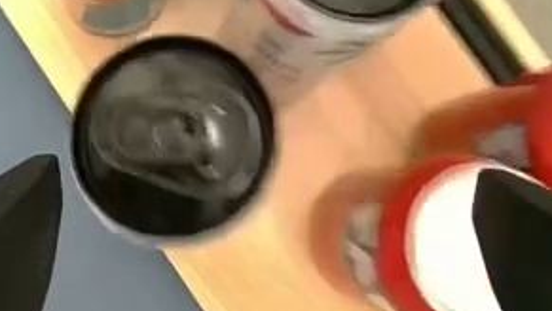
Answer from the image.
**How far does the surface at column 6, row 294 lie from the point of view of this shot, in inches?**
Maybe 3.2 inches.

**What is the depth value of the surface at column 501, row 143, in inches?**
Its depth is about 9.6 inches.

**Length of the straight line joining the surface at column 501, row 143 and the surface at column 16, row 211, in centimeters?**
It's about 20.2 centimeters.

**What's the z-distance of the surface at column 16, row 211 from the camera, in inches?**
That's 3.3 inches.

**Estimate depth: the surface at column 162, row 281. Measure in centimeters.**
Somewhere near 34.4 centimeters.

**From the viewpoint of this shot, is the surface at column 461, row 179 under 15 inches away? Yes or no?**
Yes.

